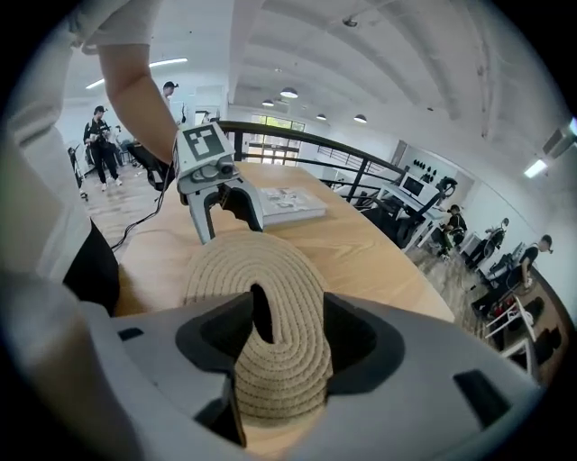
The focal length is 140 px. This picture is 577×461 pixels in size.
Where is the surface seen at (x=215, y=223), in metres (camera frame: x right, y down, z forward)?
(-0.207, -0.011, 0.359)

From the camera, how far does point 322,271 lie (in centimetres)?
29.0

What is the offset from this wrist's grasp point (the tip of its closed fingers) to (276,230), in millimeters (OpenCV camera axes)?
(-25, -47, 263)

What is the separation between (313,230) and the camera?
40.1cm

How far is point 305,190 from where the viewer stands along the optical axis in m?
0.53

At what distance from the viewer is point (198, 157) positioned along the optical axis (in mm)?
164

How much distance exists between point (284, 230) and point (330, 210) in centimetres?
24.4

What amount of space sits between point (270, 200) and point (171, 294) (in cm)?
34.3

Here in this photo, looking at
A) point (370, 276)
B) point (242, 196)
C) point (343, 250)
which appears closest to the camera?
point (242, 196)

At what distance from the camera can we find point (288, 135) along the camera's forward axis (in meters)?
0.96

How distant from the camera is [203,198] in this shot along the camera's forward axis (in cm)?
18.5

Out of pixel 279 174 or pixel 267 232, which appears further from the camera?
pixel 279 174

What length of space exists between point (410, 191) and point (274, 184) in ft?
5.75

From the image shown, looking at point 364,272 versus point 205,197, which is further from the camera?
point 364,272

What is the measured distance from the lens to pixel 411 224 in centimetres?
102.0

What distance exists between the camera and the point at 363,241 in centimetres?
40.4

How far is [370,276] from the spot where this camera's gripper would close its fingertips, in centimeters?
29.7

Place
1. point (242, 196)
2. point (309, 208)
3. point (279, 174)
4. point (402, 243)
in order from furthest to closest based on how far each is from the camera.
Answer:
1. point (402, 243)
2. point (279, 174)
3. point (309, 208)
4. point (242, 196)

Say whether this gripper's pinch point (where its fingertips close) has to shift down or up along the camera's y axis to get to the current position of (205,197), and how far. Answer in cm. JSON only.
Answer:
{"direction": "up", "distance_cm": 9.9}

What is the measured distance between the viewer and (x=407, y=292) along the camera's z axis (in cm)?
27.3

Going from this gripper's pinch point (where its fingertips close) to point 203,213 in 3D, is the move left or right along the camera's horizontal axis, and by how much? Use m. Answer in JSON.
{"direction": "left", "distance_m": 0.118}

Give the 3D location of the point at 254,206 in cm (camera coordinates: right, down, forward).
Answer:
(-5.9, -3.8, 23.7)

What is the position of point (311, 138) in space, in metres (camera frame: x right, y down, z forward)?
(0.199, -0.761, 1.025)

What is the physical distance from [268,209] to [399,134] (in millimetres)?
6833

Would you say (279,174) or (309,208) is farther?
(279,174)

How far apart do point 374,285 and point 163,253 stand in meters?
0.50

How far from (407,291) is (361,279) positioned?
15.3 cm
